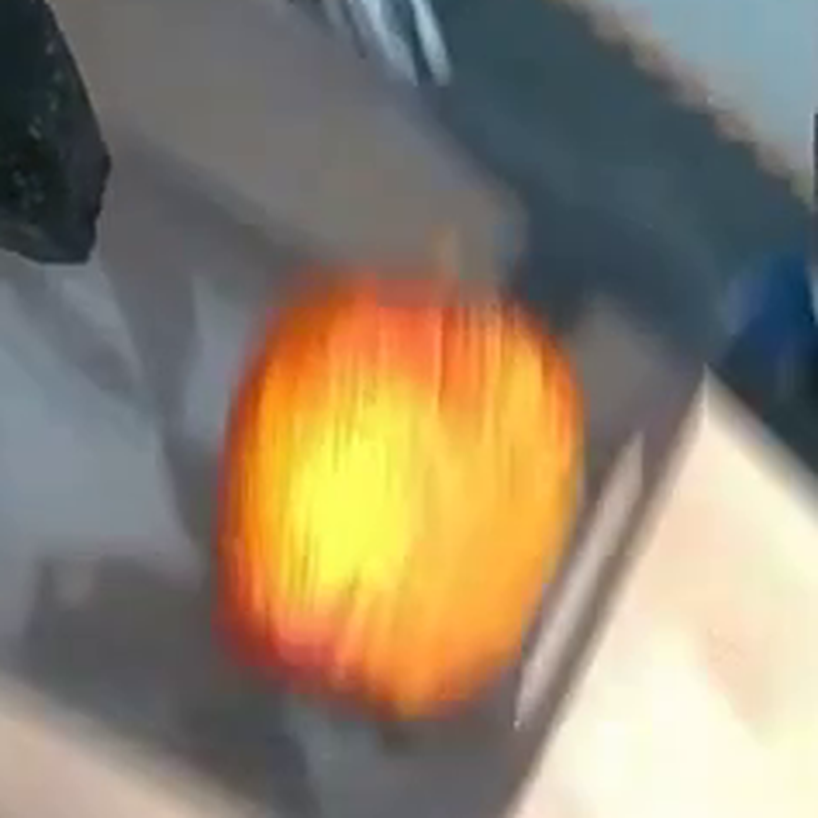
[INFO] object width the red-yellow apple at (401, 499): 2.8 inches
